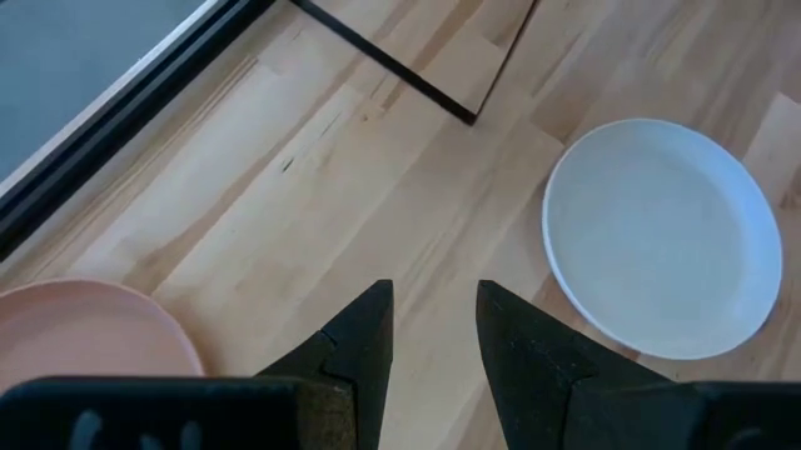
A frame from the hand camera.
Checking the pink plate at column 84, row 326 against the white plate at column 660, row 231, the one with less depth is the pink plate.
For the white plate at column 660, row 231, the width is 187 mm.
